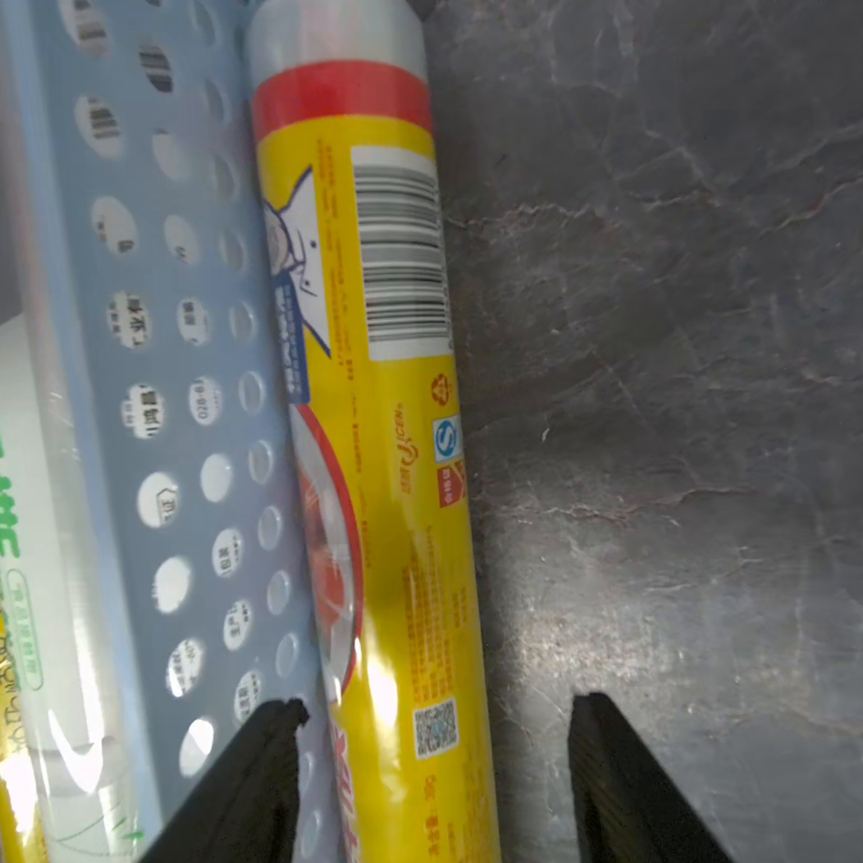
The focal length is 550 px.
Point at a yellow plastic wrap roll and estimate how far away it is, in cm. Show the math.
Location: (385, 463)
Edge pixels: (299, 469), (463, 452)
Size in pixels = √((463 - 299)² + (469 - 452)²) = 165 px
Real size ≈ 3.7 cm
Distance from the camera = focal length × real size / size in pixels = 550 × 3.7 / 165 = 12.3 cm
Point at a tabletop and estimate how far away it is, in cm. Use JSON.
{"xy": [847, 380], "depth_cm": 11.8}
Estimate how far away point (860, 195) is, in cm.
11.3
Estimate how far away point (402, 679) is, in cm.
12.1
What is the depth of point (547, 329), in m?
0.14
